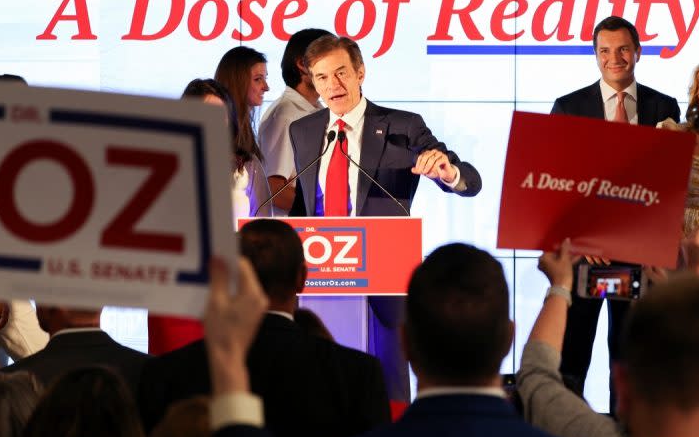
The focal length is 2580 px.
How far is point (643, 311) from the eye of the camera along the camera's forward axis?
10.7 ft

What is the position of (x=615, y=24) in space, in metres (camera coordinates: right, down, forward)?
(1.22, -0.89, 11.85)

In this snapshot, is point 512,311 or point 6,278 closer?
point 6,278

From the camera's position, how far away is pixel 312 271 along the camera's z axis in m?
9.81

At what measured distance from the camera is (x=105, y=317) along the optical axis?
50.8 feet

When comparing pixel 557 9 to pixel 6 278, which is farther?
pixel 557 9

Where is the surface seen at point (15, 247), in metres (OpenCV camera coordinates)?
(-0.46, 0.04, 3.55)

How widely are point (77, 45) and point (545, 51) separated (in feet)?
9.25

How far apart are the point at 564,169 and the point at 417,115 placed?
557 centimetres

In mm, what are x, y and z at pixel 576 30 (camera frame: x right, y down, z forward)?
(1352, -1120, 15330)

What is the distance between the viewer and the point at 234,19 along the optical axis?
15.5m

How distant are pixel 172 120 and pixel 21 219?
29 centimetres

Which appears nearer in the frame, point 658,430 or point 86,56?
point 658,430

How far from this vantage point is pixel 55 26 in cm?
1559

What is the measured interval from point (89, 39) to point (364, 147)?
15.2 feet

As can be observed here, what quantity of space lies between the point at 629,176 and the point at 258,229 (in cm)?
85

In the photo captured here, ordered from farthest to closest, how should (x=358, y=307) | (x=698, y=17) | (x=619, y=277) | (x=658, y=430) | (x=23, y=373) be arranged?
(x=698, y=17), (x=358, y=307), (x=619, y=277), (x=23, y=373), (x=658, y=430)

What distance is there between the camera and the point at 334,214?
1113 centimetres

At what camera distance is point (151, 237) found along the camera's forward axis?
135 inches

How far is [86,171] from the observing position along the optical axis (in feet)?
11.5

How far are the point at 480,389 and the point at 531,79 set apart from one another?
461 inches

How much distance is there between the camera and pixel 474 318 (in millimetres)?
3888

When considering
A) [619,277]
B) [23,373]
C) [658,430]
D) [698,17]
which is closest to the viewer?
[658,430]
